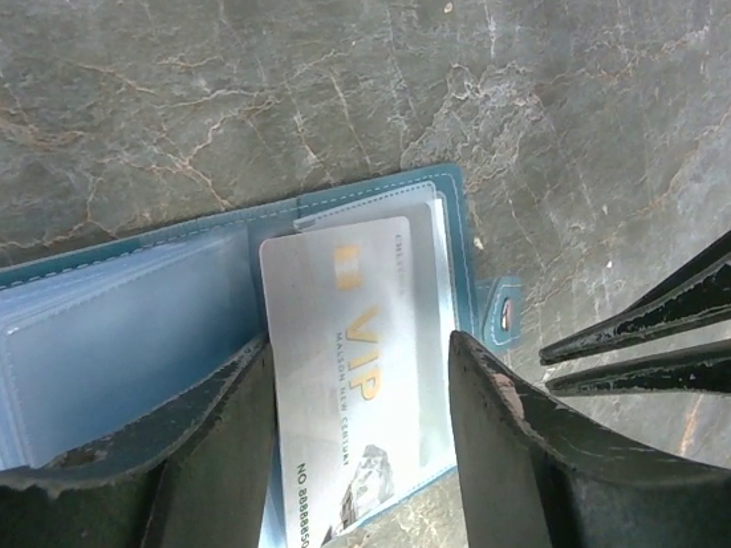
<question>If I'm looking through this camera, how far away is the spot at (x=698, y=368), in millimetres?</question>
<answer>139</answer>
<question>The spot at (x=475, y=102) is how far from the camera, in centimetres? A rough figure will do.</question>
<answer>19</answer>
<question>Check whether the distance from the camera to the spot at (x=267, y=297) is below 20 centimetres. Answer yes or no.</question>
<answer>Yes.</answer>
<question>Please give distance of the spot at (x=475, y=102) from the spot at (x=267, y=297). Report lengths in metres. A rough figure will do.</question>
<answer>0.09</answer>
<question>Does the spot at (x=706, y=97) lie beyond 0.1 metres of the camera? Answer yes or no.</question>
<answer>Yes.</answer>
